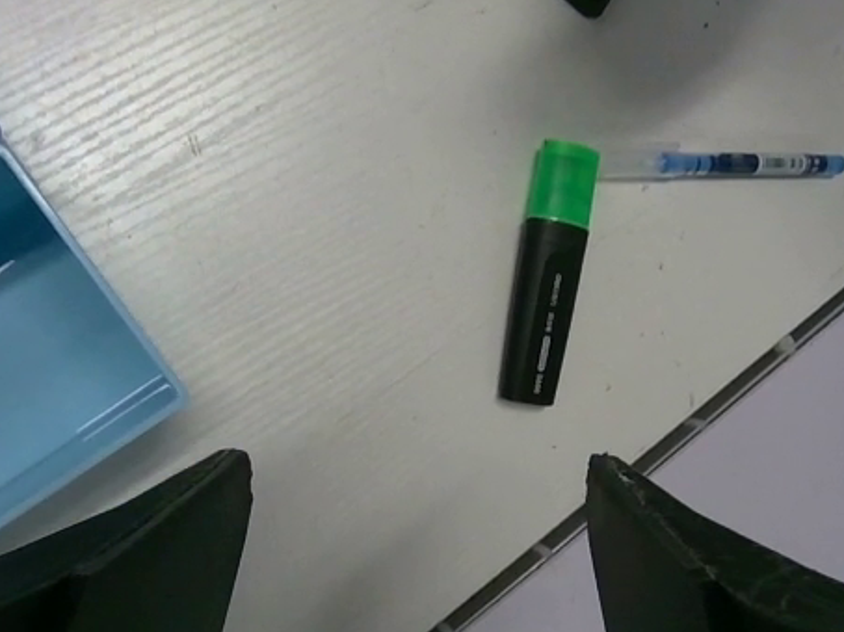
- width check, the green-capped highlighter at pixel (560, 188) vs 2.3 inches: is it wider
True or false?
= False
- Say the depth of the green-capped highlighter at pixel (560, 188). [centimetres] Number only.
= 28.6
